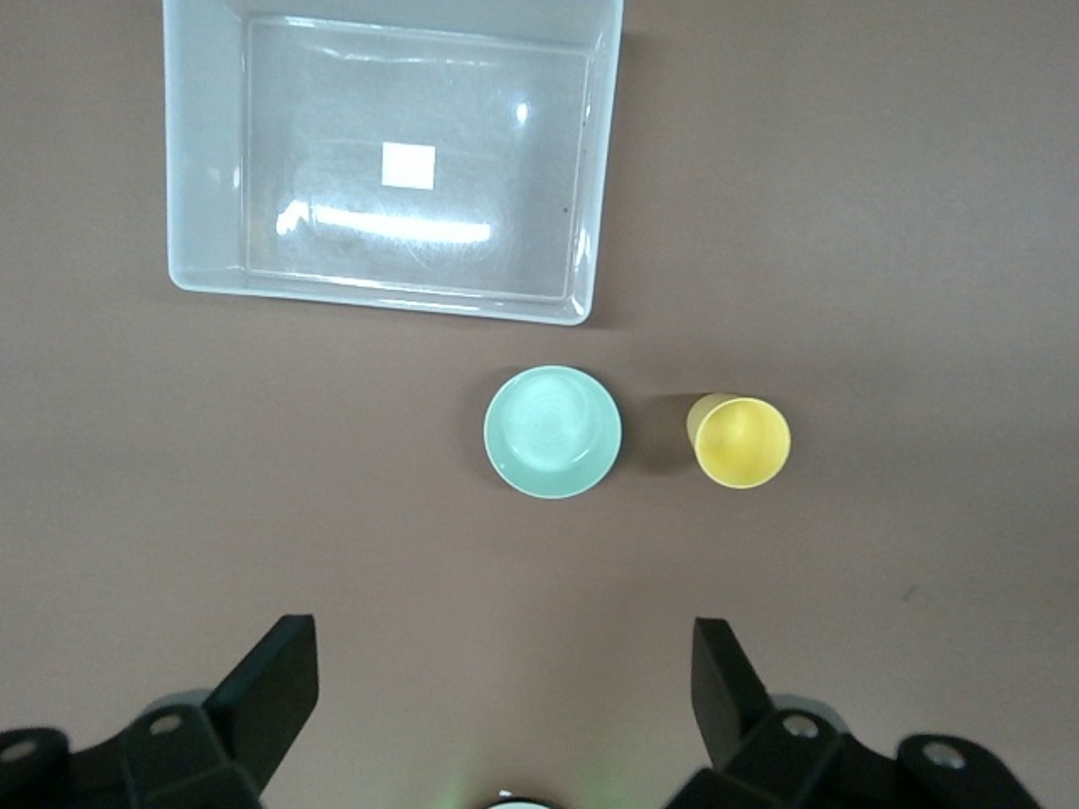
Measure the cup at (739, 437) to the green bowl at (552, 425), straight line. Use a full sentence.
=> As the crow flies, the cup at (739, 437) to the green bowl at (552, 425) is 0.171 metres.
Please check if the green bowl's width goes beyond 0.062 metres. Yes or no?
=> yes
